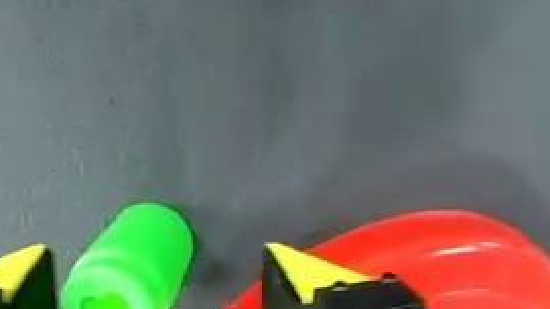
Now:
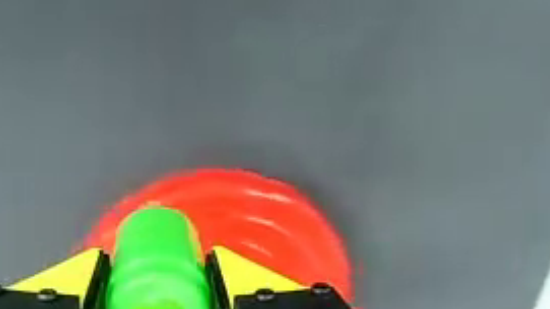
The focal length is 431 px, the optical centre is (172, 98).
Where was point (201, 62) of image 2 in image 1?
[423, 17]
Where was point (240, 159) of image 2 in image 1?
[472, 185]
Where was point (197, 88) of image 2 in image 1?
[418, 61]
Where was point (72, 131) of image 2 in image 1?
[201, 124]
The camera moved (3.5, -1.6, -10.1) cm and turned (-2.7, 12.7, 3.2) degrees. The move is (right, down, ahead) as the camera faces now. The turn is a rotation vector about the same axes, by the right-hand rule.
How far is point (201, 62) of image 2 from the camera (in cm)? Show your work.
Same point in image 1: (423, 17)
Lens distortion: too large to triangulate
Estimated depth ≈ 23.4 cm
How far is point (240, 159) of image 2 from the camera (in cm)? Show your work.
Same point in image 1: (472, 185)
Lens distortion: too large to triangulate
Estimated depth ≈ 23.6 cm
